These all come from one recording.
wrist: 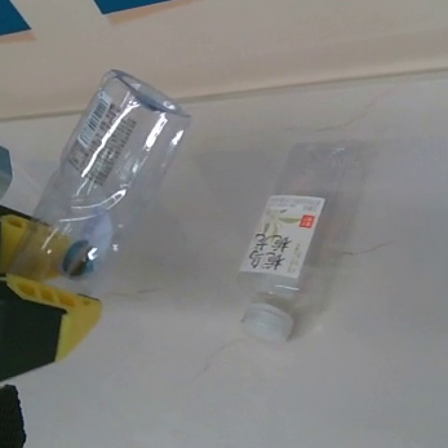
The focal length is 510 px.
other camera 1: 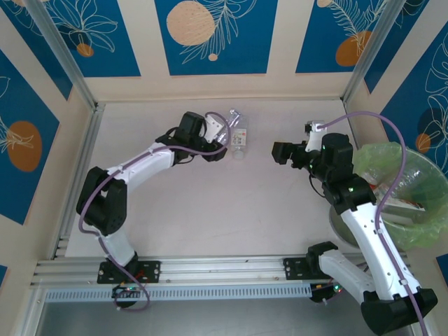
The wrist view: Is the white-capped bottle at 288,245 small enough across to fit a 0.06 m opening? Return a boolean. false
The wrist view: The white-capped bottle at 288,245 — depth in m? 0.42 m
